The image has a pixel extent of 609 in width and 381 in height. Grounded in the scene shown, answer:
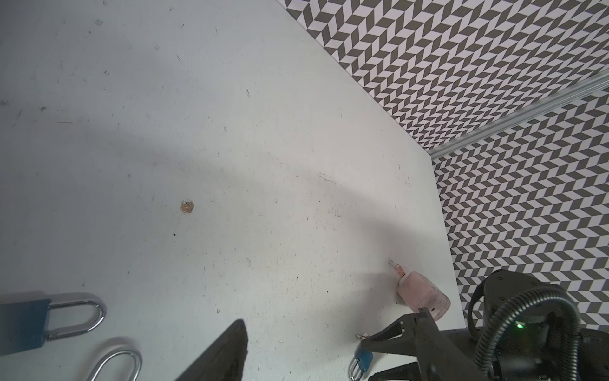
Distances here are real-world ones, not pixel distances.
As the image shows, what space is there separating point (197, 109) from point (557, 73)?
86.0cm

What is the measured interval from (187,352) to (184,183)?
0.440 ft

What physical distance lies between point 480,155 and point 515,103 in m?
0.17

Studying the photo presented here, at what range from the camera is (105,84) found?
175 millimetres

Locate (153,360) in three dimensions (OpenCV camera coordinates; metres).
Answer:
(-0.129, 0.103, 0.155)

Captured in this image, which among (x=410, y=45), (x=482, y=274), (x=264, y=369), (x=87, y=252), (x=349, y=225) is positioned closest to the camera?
(x=87, y=252)

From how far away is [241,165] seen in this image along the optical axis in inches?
9.68

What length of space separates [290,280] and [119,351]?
148 mm

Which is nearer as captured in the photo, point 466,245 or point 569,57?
point 569,57

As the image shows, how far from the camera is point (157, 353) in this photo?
6.21 inches

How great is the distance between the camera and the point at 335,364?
0.888 ft

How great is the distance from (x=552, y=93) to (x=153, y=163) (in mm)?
969

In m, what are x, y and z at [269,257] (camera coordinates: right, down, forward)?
(-0.068, 0.052, 0.243)

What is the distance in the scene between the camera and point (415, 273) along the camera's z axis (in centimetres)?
41.3

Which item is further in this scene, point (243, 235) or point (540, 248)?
point (540, 248)

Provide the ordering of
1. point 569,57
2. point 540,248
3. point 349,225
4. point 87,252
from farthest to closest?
point 540,248
point 569,57
point 349,225
point 87,252

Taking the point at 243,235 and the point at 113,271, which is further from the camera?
the point at 243,235

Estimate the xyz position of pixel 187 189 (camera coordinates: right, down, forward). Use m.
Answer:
(-0.133, -0.017, 0.199)

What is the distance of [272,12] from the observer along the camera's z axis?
357mm

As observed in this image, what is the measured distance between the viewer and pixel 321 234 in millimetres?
312

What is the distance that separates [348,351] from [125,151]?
1.047 ft

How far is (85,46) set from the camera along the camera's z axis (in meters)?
0.17

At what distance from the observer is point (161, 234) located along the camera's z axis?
177 millimetres
